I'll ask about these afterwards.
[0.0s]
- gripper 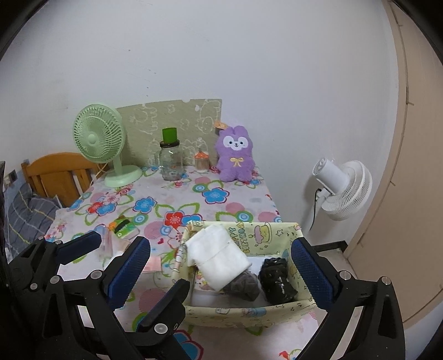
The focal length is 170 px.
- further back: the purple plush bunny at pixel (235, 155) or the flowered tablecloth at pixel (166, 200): purple plush bunny
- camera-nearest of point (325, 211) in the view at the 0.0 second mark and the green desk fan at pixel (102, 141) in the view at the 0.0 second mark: green desk fan at pixel (102, 141) in the view at the 0.0 second mark
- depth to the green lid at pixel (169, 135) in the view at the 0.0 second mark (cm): 53.8
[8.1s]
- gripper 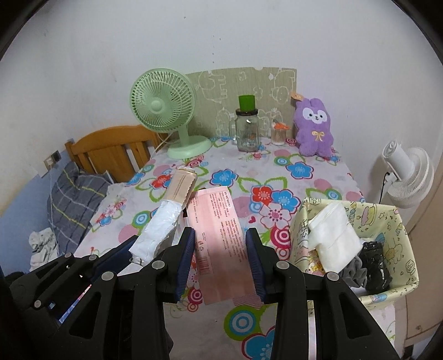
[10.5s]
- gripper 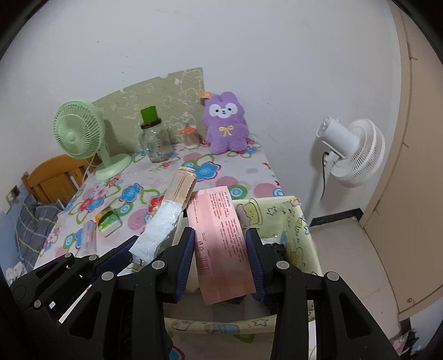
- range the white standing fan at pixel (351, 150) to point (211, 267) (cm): 63.0
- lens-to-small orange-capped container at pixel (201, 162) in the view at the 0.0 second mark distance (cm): 64.1
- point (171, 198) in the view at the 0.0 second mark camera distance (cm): 51.2
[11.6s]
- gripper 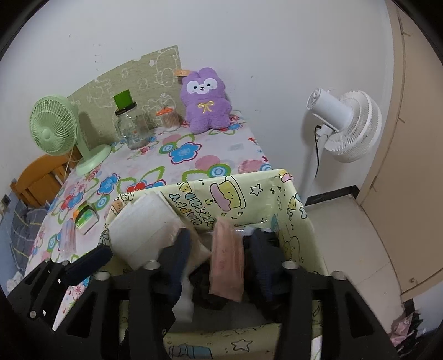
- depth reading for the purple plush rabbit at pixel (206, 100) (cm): 42.8
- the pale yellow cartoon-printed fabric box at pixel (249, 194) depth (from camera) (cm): 17.7
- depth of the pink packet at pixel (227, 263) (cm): 14.5
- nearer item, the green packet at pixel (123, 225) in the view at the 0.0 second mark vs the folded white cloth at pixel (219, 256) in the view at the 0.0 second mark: folded white cloth
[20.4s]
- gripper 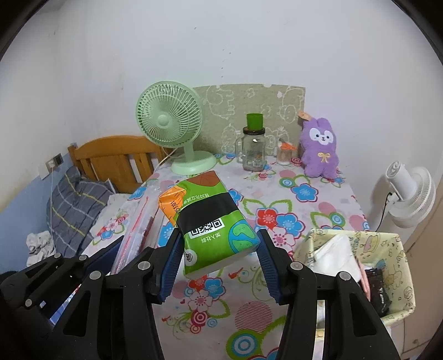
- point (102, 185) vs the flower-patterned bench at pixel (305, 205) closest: flower-patterned bench at pixel (305, 205)
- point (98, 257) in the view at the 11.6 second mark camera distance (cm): 11.1
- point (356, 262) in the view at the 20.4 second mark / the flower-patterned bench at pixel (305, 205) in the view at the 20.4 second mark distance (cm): 24.2
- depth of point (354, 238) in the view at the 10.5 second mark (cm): 92.5
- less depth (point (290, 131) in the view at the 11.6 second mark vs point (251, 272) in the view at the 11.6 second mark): point (251, 272) in the view at the 11.6 second mark
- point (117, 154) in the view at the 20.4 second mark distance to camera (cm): 81.6
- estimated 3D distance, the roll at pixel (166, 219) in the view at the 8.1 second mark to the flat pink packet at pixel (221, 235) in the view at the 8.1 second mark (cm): 4.4
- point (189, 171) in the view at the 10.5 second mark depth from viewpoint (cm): 14.5
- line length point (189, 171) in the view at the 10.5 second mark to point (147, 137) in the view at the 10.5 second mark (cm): 43.3
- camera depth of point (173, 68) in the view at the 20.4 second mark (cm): 53.4
